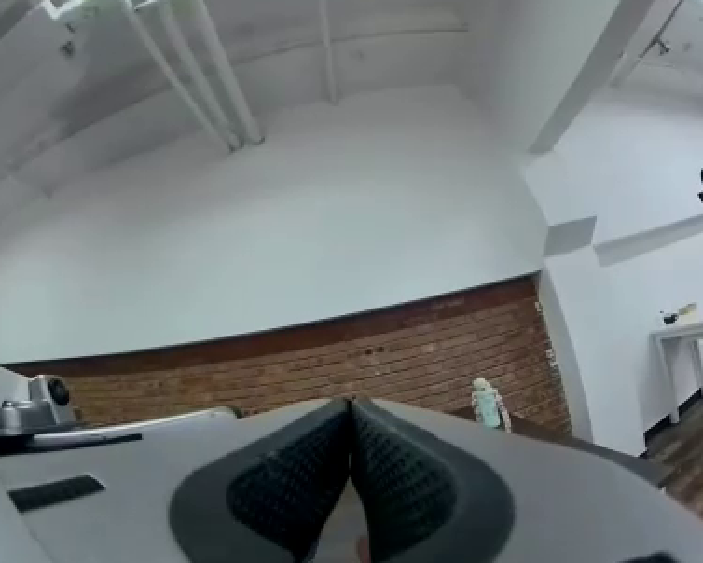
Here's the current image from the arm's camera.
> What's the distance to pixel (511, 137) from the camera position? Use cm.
169.7cm
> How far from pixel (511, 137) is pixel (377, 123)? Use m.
1.005m
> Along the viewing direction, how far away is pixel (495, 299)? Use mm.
1754mm
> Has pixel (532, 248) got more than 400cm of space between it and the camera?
no
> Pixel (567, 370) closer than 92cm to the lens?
no
